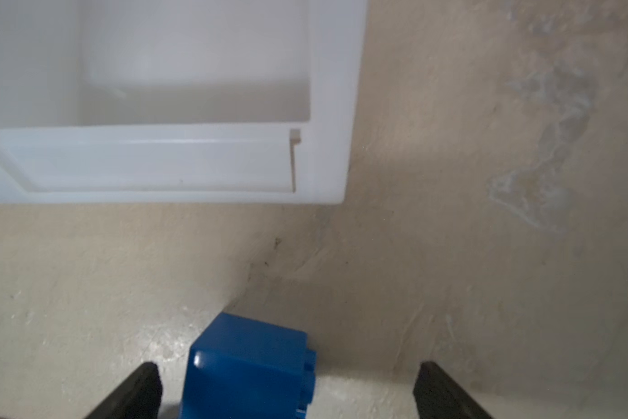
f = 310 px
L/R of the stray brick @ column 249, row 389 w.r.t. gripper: left
